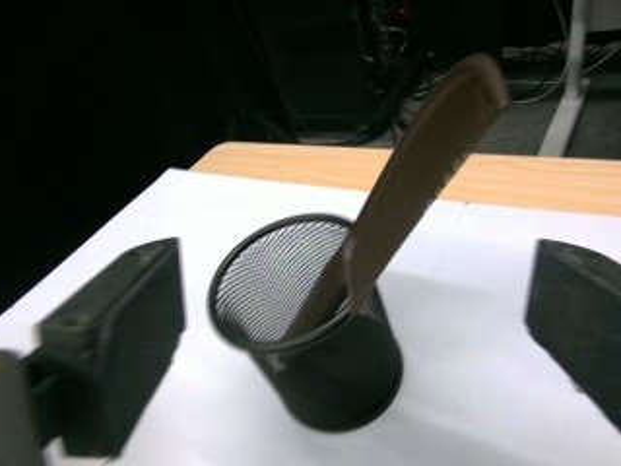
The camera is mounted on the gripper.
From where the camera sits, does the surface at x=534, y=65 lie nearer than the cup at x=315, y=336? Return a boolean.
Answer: False
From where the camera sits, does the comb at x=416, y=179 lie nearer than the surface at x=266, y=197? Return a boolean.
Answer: True
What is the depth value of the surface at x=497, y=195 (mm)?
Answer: 371 mm
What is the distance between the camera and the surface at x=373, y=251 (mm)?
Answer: 168 mm
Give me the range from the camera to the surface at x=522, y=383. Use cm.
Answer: 23.2 cm
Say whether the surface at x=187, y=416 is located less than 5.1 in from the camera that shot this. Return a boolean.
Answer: False
